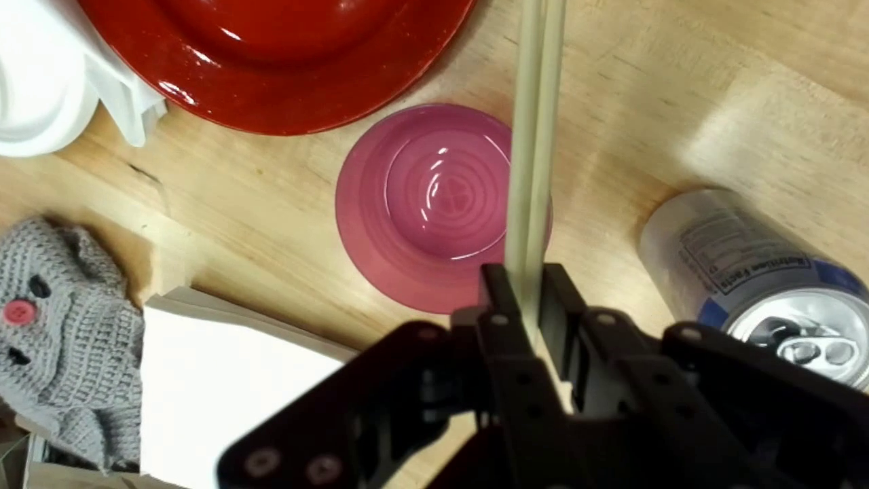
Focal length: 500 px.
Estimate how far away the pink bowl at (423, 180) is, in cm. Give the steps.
True size ≈ 11.9 cm
Edges: (414, 308), (427, 105)
Size in pixels = √((427 − 414)² + (308 − 105)²) = 203 px
Depth = focal length × true size / size in pixels = 500 × 11.9 / 203 = 29.3 cm
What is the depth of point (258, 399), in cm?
34.7
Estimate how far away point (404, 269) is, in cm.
30.8
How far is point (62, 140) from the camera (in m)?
0.323
